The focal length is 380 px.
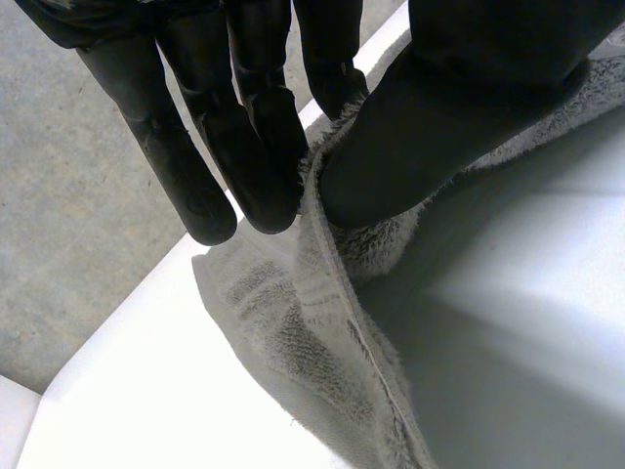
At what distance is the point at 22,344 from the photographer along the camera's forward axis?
1.905 ft

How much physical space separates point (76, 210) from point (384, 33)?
0.637m

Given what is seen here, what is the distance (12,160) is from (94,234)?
0.147 m

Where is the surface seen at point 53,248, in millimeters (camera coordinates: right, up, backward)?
(-397, -17, -580)

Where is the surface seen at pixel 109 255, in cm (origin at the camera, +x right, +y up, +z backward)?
(-33.0, -2.9, -61.7)

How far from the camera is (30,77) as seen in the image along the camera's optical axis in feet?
1.766

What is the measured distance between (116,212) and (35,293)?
169mm

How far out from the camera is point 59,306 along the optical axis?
0.595 m

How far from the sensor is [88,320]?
2.024 ft

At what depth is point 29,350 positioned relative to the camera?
0.586m

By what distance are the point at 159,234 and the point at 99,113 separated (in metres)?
0.208

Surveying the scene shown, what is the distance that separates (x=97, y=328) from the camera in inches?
24.59

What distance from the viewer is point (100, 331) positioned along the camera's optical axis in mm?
594

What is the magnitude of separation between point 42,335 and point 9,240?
0.505ft

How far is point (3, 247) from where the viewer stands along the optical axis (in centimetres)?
55.2

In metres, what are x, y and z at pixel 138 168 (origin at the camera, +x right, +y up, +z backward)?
(-0.283, 0.112, -0.617)

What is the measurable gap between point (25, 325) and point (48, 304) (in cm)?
4.3

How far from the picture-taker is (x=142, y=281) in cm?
63.4
